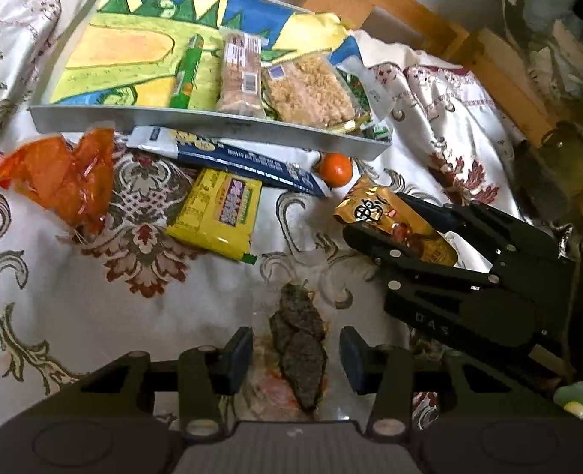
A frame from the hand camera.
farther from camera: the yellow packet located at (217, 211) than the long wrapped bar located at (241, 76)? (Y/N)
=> N
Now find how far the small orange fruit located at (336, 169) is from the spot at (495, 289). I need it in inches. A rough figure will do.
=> about 7 inches
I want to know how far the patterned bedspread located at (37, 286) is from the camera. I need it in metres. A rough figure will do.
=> about 0.14 metres
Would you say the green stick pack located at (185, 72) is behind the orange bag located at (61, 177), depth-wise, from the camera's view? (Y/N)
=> Y
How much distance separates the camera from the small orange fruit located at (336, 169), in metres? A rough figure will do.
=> about 0.29 metres
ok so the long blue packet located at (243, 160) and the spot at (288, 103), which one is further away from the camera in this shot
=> the spot at (288, 103)
